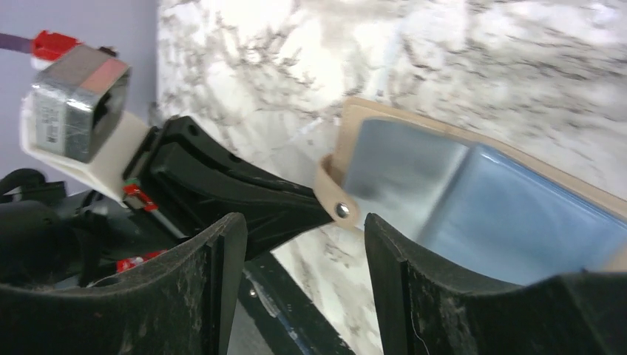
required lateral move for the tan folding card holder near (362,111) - right
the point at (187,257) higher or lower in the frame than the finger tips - lower
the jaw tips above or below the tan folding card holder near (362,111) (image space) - below
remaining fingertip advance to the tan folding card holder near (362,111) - 6 cm
